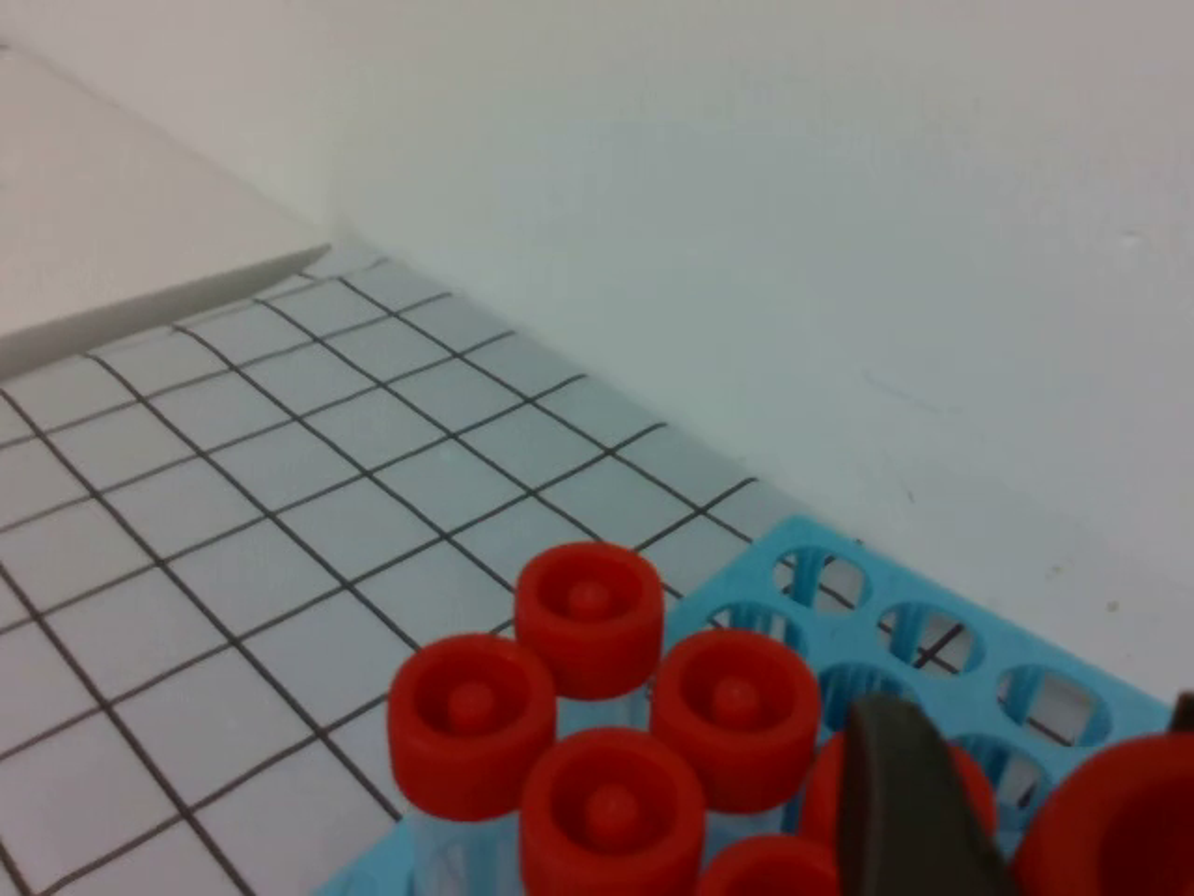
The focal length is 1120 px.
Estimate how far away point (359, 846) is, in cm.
28.2
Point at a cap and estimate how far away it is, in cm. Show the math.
Pixel: (471, 719)
Endpoints: (472, 635), (472, 820)
Span in pixels = 820 - 635 = 185 px
True span ≈ 3.1 cm
Depth = focal length · true span / span in pixels = 1120 · 3.1 / 185 = 18.8 cm
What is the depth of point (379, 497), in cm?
40.2
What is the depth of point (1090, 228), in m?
0.295
